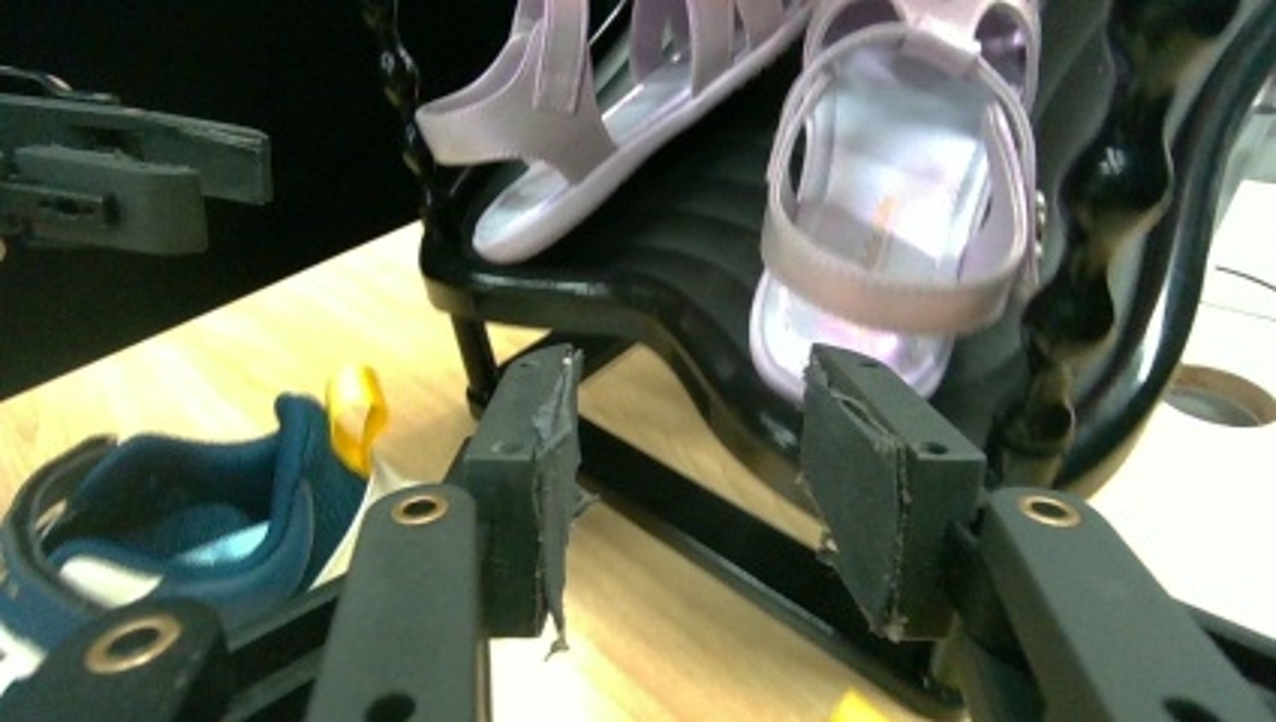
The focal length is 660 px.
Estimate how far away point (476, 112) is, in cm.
21.1
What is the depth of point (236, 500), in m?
0.237
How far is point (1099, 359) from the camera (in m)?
0.160
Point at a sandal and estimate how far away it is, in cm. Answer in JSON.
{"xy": [898, 236], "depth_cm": 18.3}
